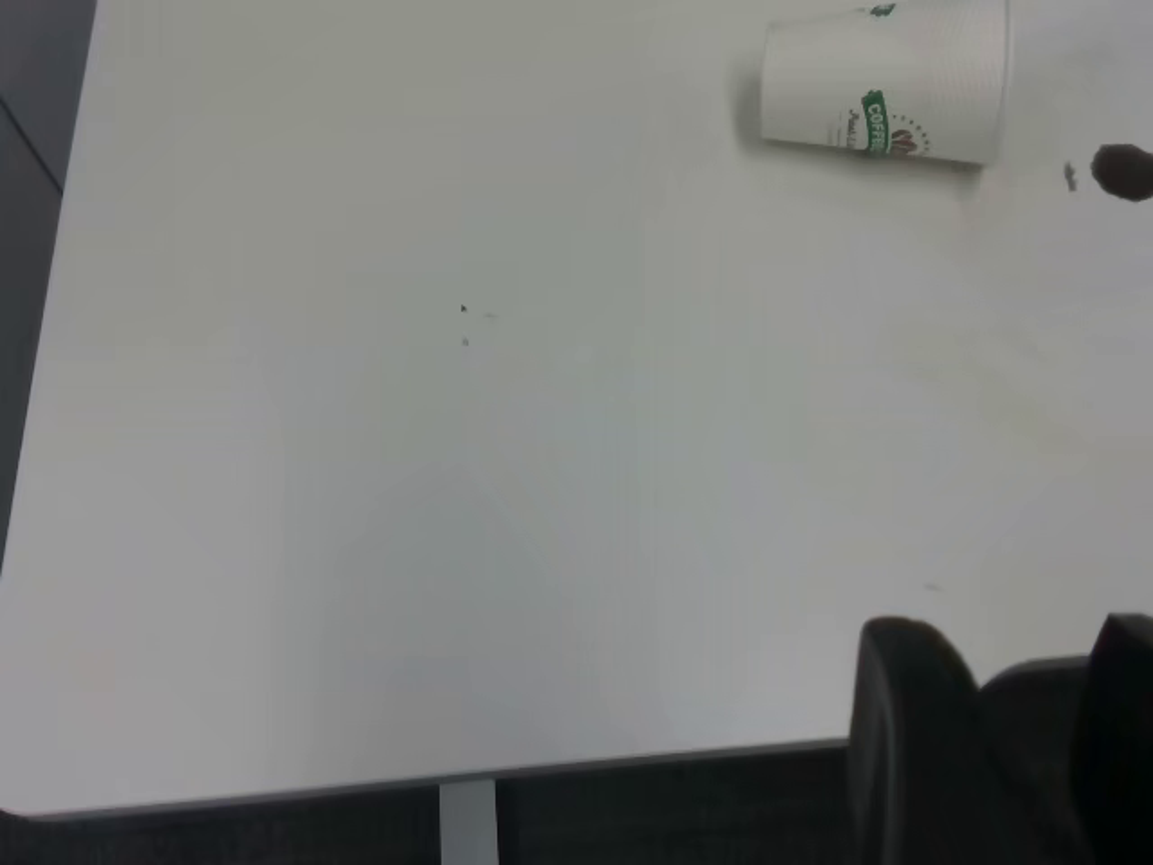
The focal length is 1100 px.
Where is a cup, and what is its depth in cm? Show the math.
Pixel: (883, 81)
Edge pixels: (759, 83), (1007, 83)
Span in the image = 1007 − 759 = 248 px
Actual span ≈ 12.2 cm
Depth = focal length × actual span ÷ span in the image = 1100 × 12.2 ÷ 248 = 54.1 cm
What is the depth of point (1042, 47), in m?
0.633
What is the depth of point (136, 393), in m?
0.556
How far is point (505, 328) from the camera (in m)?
0.566
